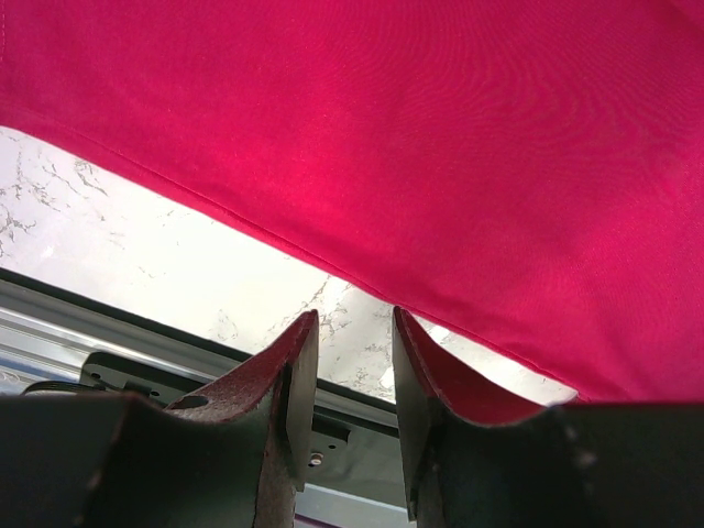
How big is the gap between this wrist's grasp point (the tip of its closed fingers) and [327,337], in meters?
0.13

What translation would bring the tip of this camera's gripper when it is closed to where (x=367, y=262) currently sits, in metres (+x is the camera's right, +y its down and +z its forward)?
(0.007, -0.020, 0.077)

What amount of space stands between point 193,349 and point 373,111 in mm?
200

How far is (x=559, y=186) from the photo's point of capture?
0.632ft

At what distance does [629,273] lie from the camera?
22.3cm

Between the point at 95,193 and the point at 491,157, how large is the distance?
0.612 ft

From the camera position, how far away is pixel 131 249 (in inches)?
9.05

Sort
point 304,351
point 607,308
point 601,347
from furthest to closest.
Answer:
point 601,347, point 607,308, point 304,351

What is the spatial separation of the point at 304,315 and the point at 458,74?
107 mm

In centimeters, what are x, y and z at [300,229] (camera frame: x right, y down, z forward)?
(-2.8, -1.8, 21.4)

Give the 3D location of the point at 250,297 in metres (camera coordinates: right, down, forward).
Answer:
(-0.063, 0.019, 0.251)

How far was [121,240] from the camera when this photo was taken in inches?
8.90

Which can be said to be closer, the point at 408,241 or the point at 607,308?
the point at 408,241

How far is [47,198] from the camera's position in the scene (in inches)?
8.27

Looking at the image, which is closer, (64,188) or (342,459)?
(64,188)

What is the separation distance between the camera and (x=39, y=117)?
178 mm

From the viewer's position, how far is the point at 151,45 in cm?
15.9

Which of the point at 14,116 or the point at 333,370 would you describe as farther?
the point at 333,370

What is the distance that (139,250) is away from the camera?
230 mm

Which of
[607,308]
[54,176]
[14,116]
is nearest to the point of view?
[14,116]

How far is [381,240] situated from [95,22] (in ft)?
0.48

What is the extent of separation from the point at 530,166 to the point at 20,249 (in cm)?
26.6

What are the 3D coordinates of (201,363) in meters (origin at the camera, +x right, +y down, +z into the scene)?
(-0.107, 0.067, 0.294)

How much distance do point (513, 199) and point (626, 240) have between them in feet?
0.21

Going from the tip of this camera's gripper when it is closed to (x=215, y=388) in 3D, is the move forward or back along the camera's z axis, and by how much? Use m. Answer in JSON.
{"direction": "back", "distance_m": 0.067}

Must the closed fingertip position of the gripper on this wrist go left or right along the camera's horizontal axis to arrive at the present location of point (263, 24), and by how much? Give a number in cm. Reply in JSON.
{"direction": "left", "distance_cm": 3.2}

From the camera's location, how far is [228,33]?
0.512 ft
